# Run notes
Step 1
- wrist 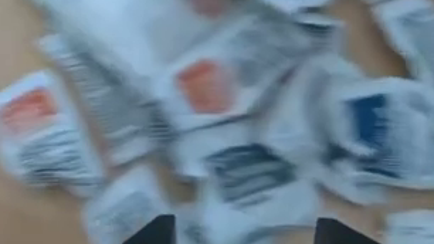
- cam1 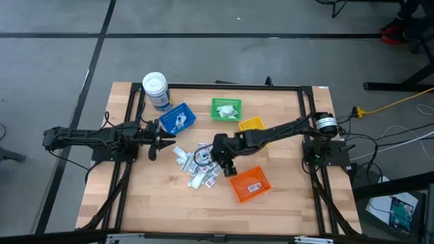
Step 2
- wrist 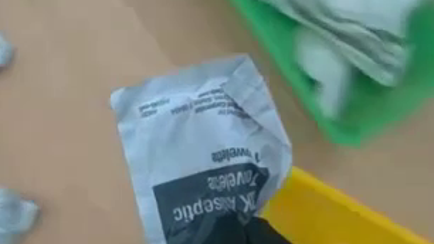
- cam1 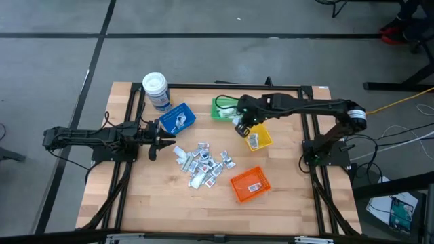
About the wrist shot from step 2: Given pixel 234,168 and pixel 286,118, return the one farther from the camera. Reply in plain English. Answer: pixel 286,118
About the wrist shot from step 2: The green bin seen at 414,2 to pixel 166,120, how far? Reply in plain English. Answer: 8 inches
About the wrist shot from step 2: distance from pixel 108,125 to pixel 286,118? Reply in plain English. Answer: Straight line: 4 inches.
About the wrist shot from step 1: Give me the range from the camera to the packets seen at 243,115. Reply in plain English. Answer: About 7 inches.
